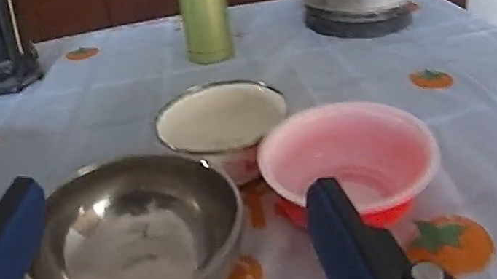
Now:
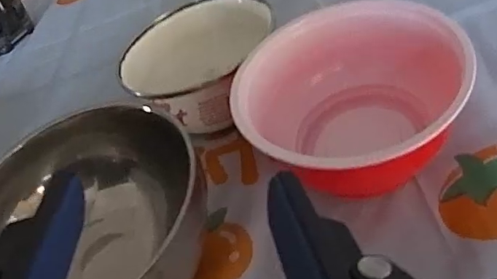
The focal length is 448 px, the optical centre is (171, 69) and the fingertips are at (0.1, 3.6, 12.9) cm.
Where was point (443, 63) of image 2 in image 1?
[412, 155]
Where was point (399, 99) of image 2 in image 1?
[376, 179]
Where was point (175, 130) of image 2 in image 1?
[223, 179]
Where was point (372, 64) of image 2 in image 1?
[360, 150]
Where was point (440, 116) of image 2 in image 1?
[404, 191]
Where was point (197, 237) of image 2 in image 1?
[232, 260]
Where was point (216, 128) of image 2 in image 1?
[238, 183]
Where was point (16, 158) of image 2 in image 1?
[77, 182]
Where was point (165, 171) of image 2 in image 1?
[204, 210]
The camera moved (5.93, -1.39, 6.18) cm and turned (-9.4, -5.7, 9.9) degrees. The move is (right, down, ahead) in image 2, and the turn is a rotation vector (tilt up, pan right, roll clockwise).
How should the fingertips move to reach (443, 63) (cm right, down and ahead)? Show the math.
Same point in image 1: (412, 155)
Lens distortion: too large to triangulate
Depth ~ 18.4 cm
Right of the camera ~ 12.9 cm
Down from the camera ~ -0.3 cm
From the fingertips = (right, down, depth) - fingertips = (12.9, -0.3, 18.4) - (0.1, 3.6, 12.9) = (12.8, -3.9, 5.5) cm
Between the fingers? no
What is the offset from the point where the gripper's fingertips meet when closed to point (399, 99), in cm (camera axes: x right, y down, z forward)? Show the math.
Same point in image 1: (376, 179)
Lens distortion: too large to triangulate
Depth ~ 22.0 cm
Right of the camera ~ 12.4 cm
Down from the camera ~ 1.6 cm
From the fingertips = (right, down, depth) - fingertips = (12.4, 1.6, 22.0) - (0.1, 3.6, 12.9) = (12.3, -2.0, 9.1) cm
Between the fingers? no
